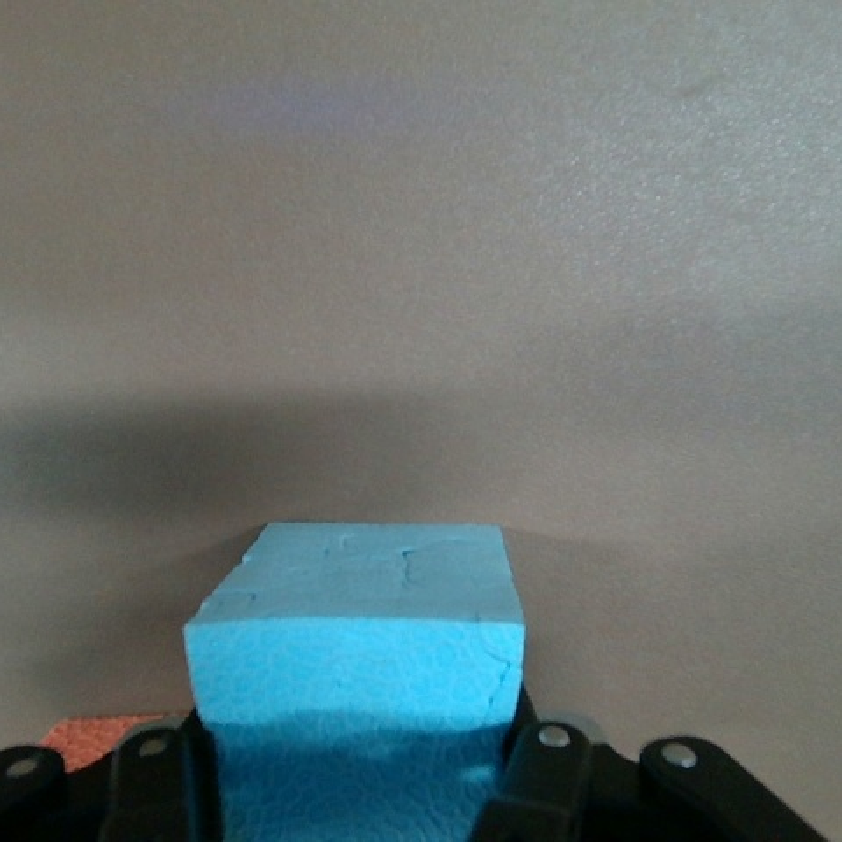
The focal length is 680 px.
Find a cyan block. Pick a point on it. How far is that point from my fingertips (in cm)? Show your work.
Where the fingertips would meet: pixel (373, 670), depth ≈ 16.4 cm
Cyan block: pixel (356, 649), depth ≈ 10.9 cm
Ahead = object depth - fingertip depth = 10.9 - 16.4 = -5.5 cm
Right of the fingertips ≈ 0.1 cm
Down from the fingertips ≈ -2.3 cm
Distance = √(ahead² + right² + down²) = √((-5.5)² + 0.1² + (-2.3)²) = 6.0 cm
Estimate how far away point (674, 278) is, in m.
0.159
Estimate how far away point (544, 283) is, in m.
0.160
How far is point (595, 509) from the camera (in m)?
0.168
